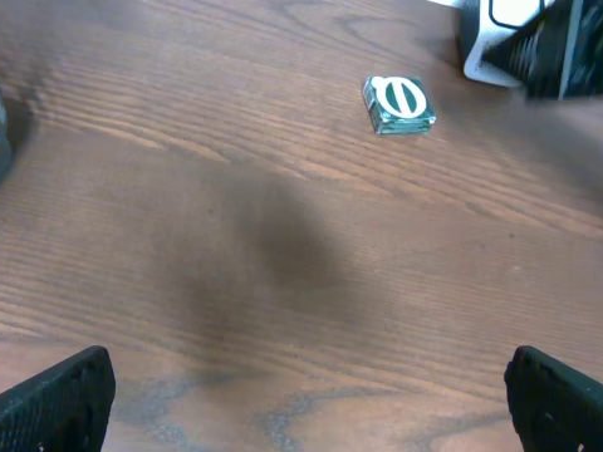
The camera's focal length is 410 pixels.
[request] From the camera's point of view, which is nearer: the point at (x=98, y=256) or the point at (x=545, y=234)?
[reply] It's the point at (x=98, y=256).
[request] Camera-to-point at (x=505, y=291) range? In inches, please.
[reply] Roughly 14.8 in from the viewpoint.
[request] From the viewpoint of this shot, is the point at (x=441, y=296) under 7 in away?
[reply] No
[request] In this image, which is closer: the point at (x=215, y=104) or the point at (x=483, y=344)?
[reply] It looks like the point at (x=483, y=344) is nearer.
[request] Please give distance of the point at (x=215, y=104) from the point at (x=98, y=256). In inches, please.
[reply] About 7.4 in, straight-line.
